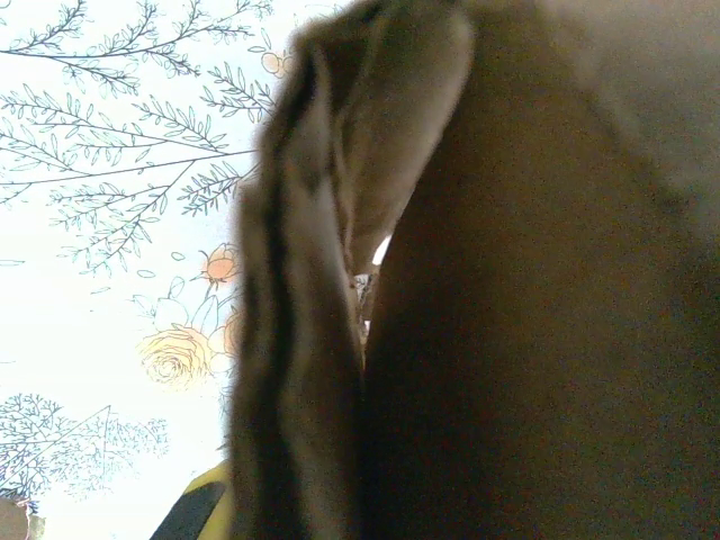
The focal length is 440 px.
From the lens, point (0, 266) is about 6.5 in away.
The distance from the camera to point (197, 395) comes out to 8.7 in.
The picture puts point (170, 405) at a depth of 8.4 in.
